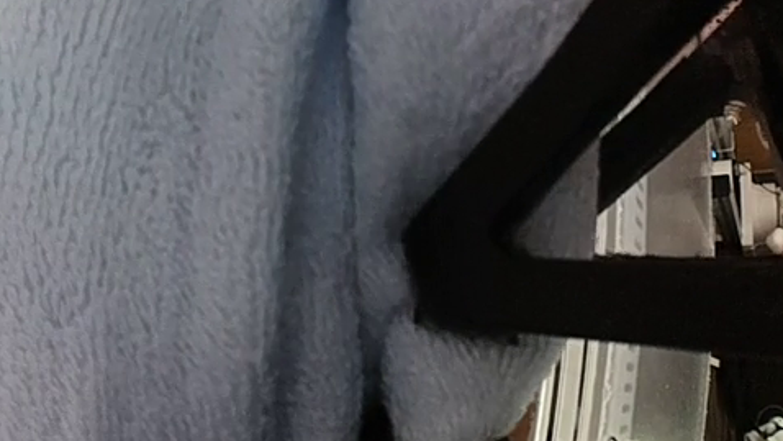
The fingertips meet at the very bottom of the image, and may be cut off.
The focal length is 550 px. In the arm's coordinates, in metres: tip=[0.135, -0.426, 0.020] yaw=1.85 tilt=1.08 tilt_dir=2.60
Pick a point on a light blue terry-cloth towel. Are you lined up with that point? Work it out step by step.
Light blue terry-cloth towel: at (197, 53)
Where the gripper would land if it went straight down: (396, 428)
Error right in the picture ≈ -0.048 m
Error up in the picture ≈ 0.061 m
Picture right, in the arm's axes = (cos(yaw), sin(yaw)) = (cos(1.85), sin(1.85)) = (-0.276, 0.961)
Picture up, in the arm's axes = (-sin(yaw), cos(yaw)) = (-0.961, -0.276)
Move = error right × picture right + error up × picture up = -0.048 × (-0.276, 0.961) + 0.061 × (-0.961, -0.276) = (-0.045, -0.063) m
Goal = tip + move = (0.135, -0.426) + (-0.045, -0.063) = (0.090, -0.489) m
Length of the move = √((-0.045)² + (-0.063)²) = 0.077 m
Lined up (within 0.02 m)? 0.077 ≥ 0.02, so no
